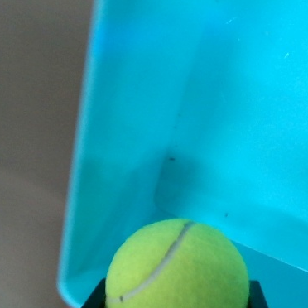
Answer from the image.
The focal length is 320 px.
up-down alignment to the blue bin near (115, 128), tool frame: Up: 8.5 cm.
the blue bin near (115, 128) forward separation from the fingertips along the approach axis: 0.9 cm.
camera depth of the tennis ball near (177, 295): 11.7 cm.
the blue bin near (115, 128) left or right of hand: Left.
